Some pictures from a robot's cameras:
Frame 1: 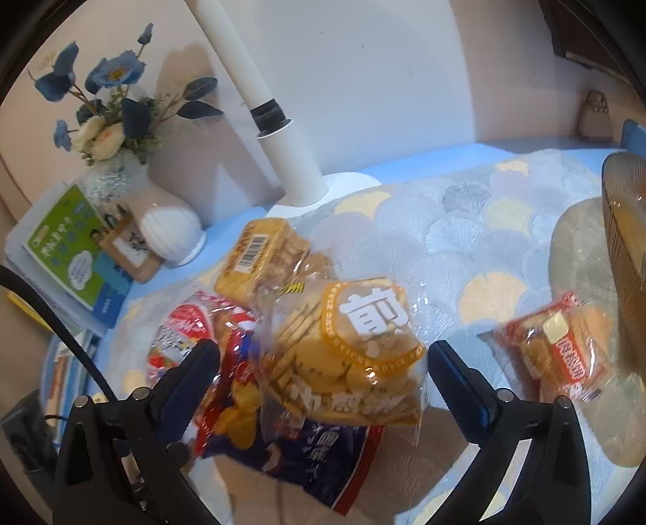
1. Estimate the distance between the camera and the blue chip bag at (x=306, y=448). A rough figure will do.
Roughly 10 cm
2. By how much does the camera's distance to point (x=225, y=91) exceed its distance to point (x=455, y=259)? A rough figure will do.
Roughly 6 cm
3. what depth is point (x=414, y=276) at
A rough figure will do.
Roughly 18 cm
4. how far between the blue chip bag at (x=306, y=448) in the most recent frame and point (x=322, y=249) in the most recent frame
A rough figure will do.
Roughly 16 cm
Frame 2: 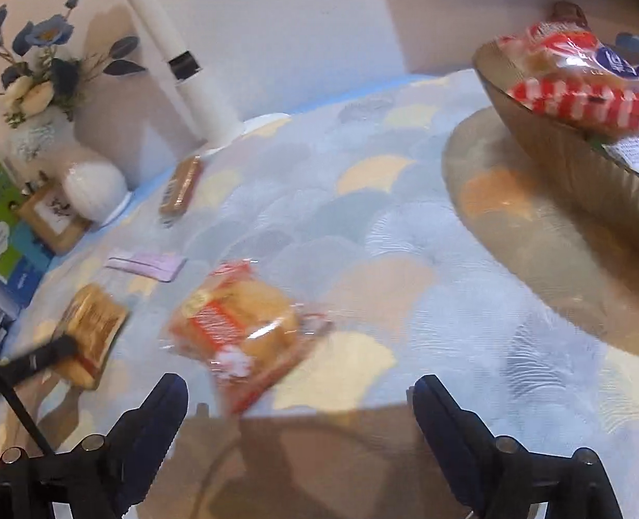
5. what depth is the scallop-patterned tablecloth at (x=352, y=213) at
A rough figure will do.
Roughly 20 cm
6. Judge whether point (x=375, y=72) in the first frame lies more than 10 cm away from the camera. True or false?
True
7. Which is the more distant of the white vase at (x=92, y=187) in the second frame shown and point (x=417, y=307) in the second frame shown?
The white vase at (x=92, y=187) in the second frame shown
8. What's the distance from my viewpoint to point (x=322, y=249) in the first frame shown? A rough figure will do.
Roughly 22 cm
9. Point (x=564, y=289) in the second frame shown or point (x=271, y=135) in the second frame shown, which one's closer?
Point (x=564, y=289) in the second frame shown
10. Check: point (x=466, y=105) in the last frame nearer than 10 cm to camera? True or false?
False
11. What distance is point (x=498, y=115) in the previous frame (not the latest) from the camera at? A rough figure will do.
Roughly 24 cm
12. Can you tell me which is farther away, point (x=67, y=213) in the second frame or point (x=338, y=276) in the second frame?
Point (x=67, y=213) in the second frame
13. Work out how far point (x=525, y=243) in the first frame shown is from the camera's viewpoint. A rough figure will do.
Roughly 15 cm
